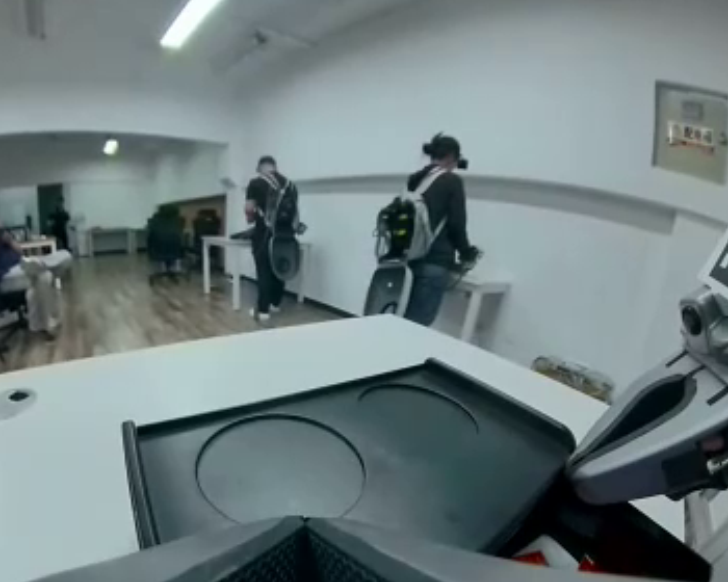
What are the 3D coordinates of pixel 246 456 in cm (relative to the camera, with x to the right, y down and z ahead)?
(-5.4, 7.7, 12.7)

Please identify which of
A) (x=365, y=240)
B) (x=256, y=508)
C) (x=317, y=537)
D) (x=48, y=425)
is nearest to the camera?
(x=317, y=537)

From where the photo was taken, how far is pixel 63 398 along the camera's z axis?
0.729ft

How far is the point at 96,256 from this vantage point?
4150mm

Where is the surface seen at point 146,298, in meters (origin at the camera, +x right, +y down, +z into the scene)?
(-2.504, -0.019, 3.159)

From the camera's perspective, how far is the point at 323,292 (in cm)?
346.8

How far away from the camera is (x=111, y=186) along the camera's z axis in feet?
13.333

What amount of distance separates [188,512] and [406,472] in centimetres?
10.3

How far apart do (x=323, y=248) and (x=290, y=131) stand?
4.747 feet

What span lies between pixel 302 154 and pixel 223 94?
1.724 meters

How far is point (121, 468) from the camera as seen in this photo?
16.4cm

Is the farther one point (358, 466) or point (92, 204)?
point (92, 204)

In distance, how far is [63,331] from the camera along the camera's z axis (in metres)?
1.932

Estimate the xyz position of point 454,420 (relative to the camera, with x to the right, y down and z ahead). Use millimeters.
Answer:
(62, 83, 197)

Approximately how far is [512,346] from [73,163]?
235.74 inches

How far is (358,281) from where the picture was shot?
10.302ft

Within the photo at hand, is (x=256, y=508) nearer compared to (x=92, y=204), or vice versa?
(x=256, y=508)

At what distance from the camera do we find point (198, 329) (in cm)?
246.9

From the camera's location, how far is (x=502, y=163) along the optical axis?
7.307 ft

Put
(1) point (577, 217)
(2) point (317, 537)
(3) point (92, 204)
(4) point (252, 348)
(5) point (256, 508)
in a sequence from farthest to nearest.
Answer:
(3) point (92, 204)
(1) point (577, 217)
(4) point (252, 348)
(5) point (256, 508)
(2) point (317, 537)

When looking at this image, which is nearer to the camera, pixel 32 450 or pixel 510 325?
pixel 32 450

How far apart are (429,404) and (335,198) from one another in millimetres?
3213

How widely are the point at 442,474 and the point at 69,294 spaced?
452.9 cm
